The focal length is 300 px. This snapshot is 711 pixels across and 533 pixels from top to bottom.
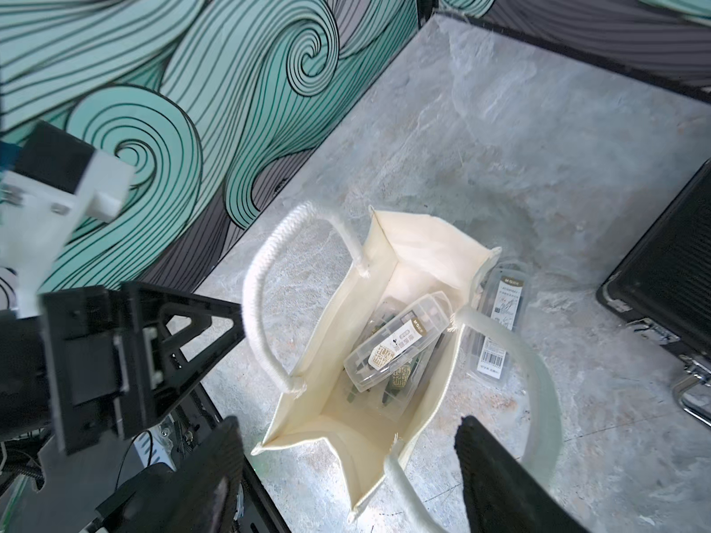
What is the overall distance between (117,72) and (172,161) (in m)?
0.12

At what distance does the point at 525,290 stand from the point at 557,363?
8.2 cm

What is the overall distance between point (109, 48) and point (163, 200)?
0.19 metres

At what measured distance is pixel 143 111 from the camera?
36.8 centimetres

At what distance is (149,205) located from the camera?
1.436 ft

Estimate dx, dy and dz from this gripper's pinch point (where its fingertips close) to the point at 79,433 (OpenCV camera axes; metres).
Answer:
(-0.115, 0.017, 0.028)

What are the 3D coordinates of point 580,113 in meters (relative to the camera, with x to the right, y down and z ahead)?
(0.313, -0.200, 0.432)

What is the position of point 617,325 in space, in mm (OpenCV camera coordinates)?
(288, 61, 345)

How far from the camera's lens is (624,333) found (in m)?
0.34

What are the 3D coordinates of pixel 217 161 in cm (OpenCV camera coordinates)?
(-22.9, -16.2, 48.1)

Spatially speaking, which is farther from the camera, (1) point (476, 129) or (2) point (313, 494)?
(1) point (476, 129)

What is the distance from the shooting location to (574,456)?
31.8cm

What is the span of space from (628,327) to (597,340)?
3.1cm

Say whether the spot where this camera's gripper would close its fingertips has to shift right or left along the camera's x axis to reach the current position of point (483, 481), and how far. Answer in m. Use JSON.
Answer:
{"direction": "right", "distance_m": 0.037}

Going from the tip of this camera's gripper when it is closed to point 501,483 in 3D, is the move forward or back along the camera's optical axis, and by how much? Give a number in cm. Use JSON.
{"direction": "back", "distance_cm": 2.3}

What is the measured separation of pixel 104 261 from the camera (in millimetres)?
433

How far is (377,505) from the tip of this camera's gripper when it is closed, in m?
0.33

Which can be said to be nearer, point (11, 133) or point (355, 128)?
point (11, 133)

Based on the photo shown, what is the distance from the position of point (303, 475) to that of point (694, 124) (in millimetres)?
640

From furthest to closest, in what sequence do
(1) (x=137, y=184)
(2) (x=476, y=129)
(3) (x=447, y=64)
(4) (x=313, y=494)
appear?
(3) (x=447, y=64) > (2) (x=476, y=129) > (1) (x=137, y=184) > (4) (x=313, y=494)

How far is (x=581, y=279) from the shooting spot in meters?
0.37

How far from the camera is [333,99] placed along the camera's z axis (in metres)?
0.57

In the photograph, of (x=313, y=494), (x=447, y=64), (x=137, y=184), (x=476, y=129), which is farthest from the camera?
(x=447, y=64)

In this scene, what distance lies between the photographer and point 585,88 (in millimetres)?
441

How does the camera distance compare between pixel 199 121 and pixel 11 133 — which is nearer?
pixel 11 133

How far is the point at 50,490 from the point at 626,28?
3.470 feet

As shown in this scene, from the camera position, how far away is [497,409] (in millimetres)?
346
